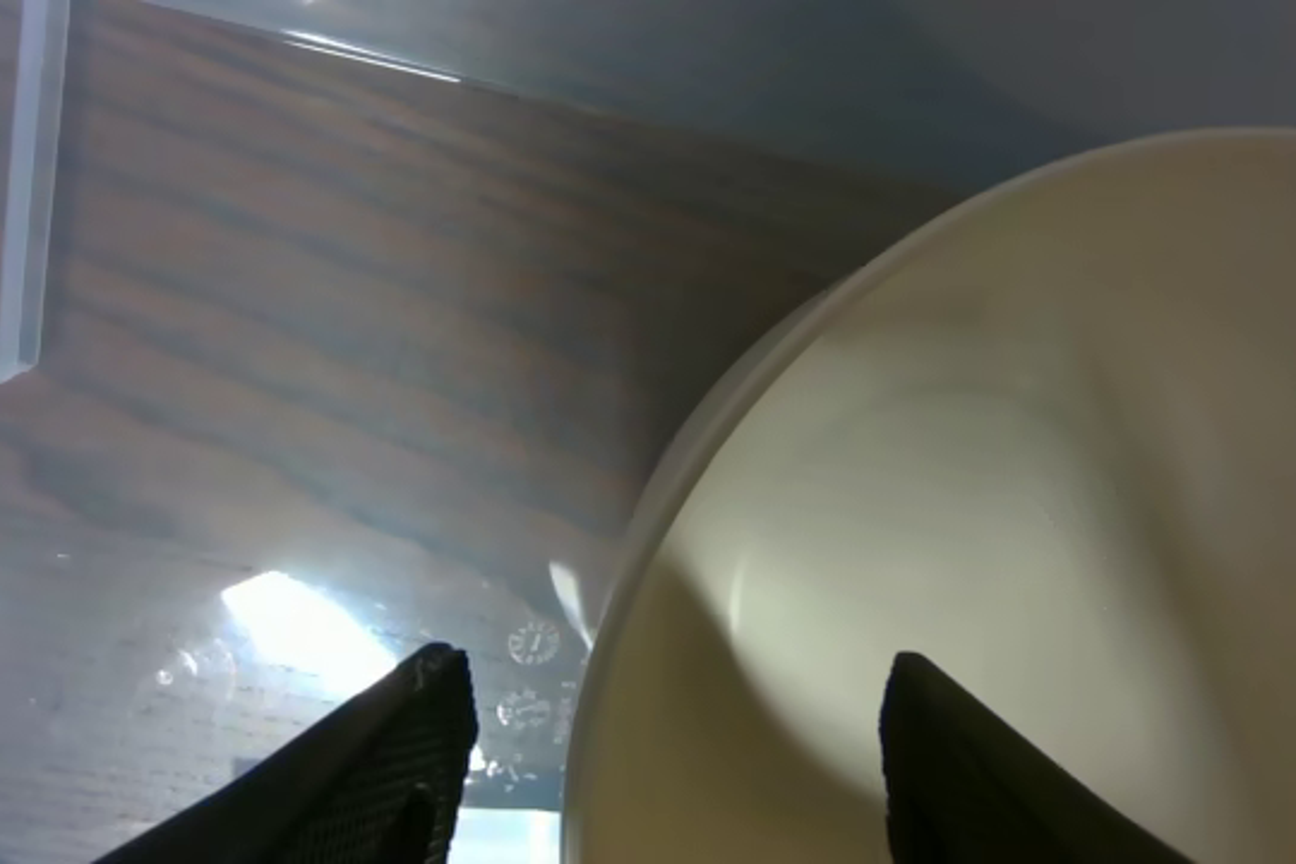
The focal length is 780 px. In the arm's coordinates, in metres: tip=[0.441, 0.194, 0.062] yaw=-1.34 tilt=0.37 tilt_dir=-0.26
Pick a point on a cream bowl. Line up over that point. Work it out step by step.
Cream bowl: pixel (1059, 481)
Spot straight below the gripper: (608, 564)
Gap right in the image ≈ 0.100 m
Gap up in the image ≈ 0.016 m
Image right, in the arm's axes = (cos(yaw), sin(yaw)) = (cos(-1.34), sin(-1.34)) = (0.229, -0.973)
Image up, in the arm's axes = (-sin(yaw), cos(yaw)) = (0.973, 0.229)
Move = gap right × image right + gap up × image up = 0.100 × (0.229, -0.973) + 0.016 × (0.973, 0.229) = (0.038, -0.094) m
Target = tip + move = (0.441, 0.194) + (0.038, -0.094) = (0.479, 0.100) m
Length of the move = √(0.038² + (-0.094)²) = 0.101 m
Lined up before the move (within 0.02 m)? 0.101 ≥ 0.02, so no
